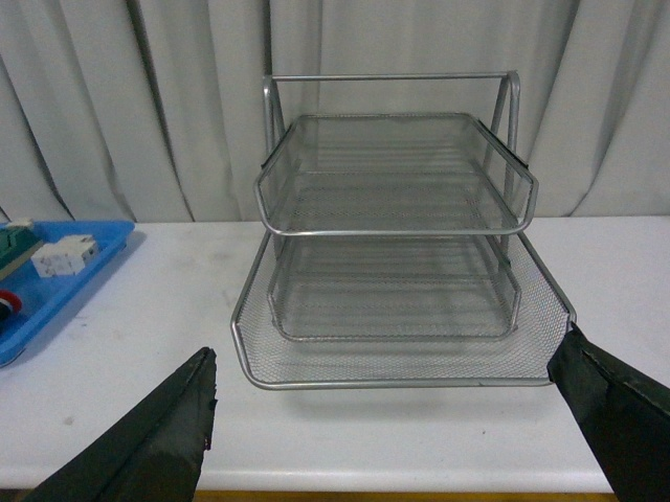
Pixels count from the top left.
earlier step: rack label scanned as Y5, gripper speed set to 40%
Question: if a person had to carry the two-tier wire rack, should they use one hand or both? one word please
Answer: both

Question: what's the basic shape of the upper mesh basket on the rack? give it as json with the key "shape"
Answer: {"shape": "rectangle"}

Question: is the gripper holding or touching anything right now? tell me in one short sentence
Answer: no, the gripper's fingers are open and nothing is between them.

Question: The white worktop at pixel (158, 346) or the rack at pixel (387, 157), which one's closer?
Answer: the white worktop

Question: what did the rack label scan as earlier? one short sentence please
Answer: the rack label scanned as Y5.

